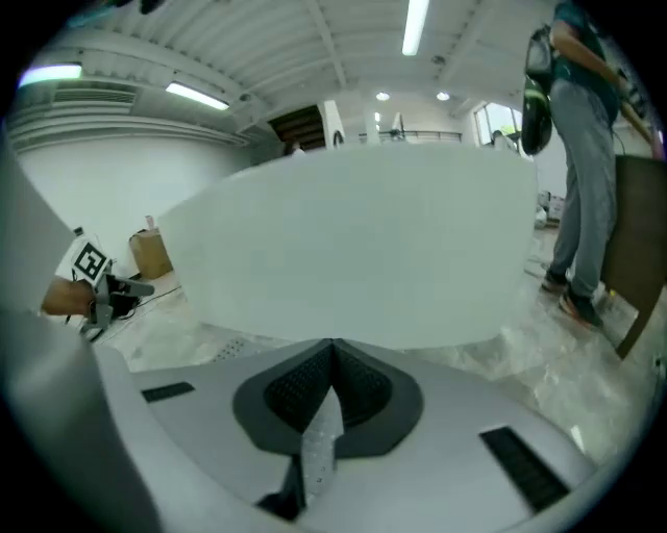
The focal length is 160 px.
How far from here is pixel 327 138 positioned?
2.834 metres

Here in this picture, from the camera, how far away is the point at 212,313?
62.0cm

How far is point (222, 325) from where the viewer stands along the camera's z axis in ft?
2.108

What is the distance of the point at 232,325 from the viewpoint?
2.065 ft

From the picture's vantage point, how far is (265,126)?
9.624 feet

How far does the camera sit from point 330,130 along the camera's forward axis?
2.849 meters

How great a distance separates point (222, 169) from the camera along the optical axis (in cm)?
311.9

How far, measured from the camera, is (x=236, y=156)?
345.4 cm

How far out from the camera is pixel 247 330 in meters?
0.618
